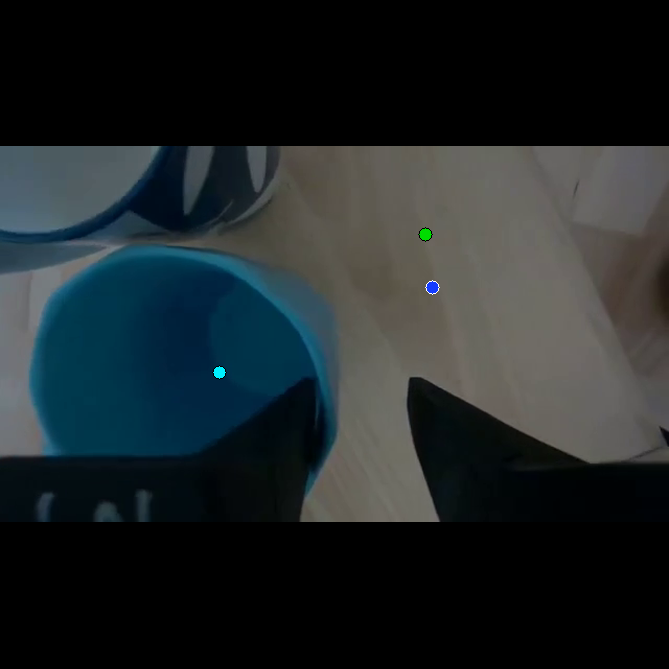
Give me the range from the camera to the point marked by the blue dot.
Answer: 6.7in
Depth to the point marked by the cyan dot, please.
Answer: 6.8in
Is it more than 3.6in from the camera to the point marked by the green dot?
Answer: Yep
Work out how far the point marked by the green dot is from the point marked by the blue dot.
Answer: 1.0in
